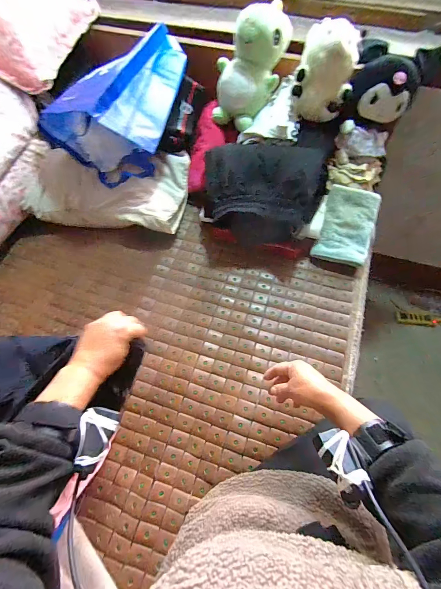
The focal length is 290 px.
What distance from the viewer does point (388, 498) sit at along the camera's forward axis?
0.964 ft

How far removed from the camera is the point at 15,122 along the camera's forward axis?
0.71m

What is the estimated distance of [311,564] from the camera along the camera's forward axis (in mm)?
227

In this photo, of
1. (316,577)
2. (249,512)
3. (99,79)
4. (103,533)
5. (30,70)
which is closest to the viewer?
(316,577)

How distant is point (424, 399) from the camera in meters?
1.25

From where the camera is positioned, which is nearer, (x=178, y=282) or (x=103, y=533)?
(x=103, y=533)

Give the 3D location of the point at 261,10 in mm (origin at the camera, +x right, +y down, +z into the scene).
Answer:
(90, -628, 633)

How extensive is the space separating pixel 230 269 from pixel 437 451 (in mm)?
1247

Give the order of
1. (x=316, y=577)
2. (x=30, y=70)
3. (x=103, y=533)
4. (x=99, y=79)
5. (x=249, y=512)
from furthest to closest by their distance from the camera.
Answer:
(x=30, y=70) > (x=99, y=79) > (x=103, y=533) > (x=249, y=512) > (x=316, y=577)

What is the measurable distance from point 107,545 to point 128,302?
46.8cm

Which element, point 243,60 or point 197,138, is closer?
point 243,60

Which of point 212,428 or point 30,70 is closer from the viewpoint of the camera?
point 212,428

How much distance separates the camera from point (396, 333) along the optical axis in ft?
4.44

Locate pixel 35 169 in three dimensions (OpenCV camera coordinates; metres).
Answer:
(-0.507, -0.343, 0.785)

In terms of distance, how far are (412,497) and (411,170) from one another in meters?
1.29

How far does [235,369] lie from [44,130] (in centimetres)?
78.2

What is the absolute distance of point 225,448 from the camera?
21.62 inches

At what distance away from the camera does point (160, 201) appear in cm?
75.7

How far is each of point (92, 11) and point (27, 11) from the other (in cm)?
17.3

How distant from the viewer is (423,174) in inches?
45.12

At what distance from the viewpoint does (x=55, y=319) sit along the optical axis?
707mm

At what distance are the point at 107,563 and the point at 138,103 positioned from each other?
0.91 meters

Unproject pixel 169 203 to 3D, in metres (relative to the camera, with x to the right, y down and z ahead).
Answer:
(-0.137, -0.242, 0.760)
